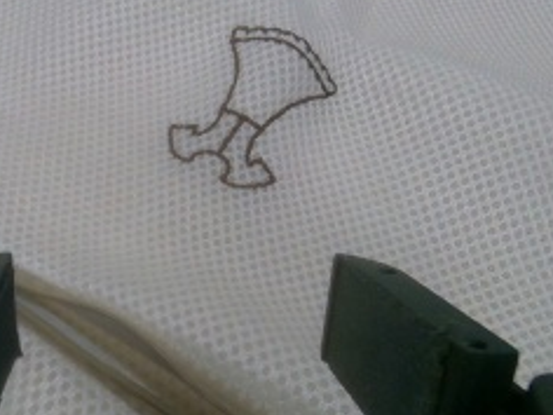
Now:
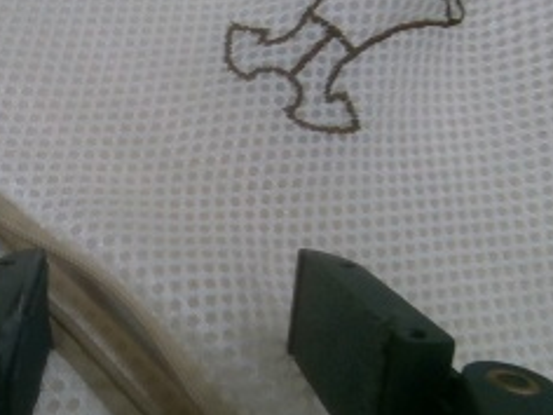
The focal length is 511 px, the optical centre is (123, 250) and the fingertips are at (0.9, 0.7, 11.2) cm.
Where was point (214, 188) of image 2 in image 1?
[178, 242]
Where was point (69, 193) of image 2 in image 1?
[66, 257]
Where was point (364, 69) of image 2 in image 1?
[270, 139]
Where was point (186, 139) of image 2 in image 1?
[152, 211]
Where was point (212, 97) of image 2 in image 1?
[165, 179]
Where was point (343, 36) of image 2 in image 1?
[250, 119]
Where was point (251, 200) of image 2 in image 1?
[207, 245]
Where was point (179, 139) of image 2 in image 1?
[147, 212]
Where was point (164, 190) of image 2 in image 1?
[142, 249]
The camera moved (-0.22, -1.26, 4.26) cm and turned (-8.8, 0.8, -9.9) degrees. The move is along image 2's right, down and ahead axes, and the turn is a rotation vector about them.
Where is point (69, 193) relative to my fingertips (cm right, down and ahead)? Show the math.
Match in image 1: (66, 257)
Lens distortion: small
Corrected for the turn = (66, 257) rotated by (8.8, -0.8, 9.9) degrees = (65, 168)
Shift in y = 168 - 193 = -25 px
Pixels from centre = 168 - 250 = -82 px
Depth = (focal length * move down - pixels from centre * move ahead) / shift = (511 * (-1.26) - (-82) * 4.26) / (-25) = (-643.86 - (-349.32)) / (-25) = -294.54 / (-25) = 11.8 cm
Right of the camera = (x - centre x) * depth / focal length = (69 - 123) * 11.8 / 511 = -1.2 cm
Down from the camera = (y - centre y) * depth / focal length = (193 - 250) * 11.8 / 511 = -1.3 cm
From the fingertips = (right, down, depth) - fingertips = (-1.2, -1.3, 11.8) - (0.9, 0.7, 11.2) = (-2.1, -2.0, 0.6) cm
If I closed now, would that point be between the fingertips? maybe
